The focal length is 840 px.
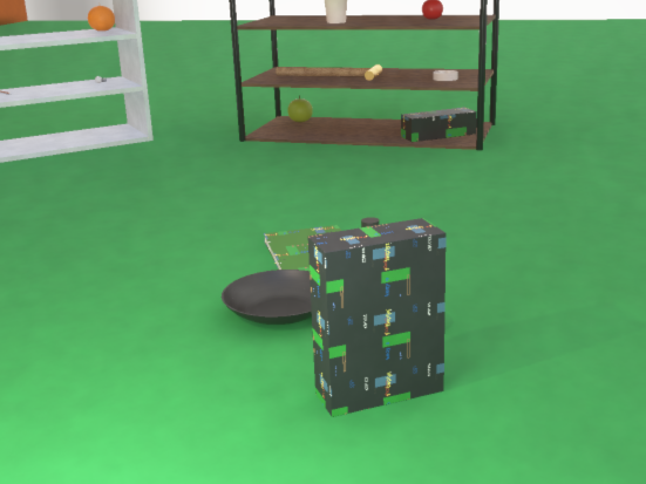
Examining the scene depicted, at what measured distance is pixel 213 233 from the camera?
1699mm

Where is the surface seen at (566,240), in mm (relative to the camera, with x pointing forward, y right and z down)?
(1585, 463, -2)

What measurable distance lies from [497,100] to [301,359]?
6.287ft

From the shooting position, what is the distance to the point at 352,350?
102.0 cm

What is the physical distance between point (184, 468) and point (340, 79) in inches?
64.18

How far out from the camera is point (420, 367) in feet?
3.486

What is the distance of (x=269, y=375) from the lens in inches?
45.16

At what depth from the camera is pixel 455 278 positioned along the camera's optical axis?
4.714 feet

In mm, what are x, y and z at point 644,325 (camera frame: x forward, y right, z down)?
(1242, 479, 124)

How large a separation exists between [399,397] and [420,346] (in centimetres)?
7.3

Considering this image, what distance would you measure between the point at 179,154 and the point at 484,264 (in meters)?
1.114

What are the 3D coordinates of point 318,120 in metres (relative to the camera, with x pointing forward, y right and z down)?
(2.638, -0.015, -0.382)

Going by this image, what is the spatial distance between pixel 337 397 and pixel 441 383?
144 mm

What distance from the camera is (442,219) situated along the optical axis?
1.726 m

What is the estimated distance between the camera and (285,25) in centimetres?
232.6

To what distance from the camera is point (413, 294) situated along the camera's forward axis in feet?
3.359

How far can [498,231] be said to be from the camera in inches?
64.87

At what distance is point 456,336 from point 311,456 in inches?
13.99
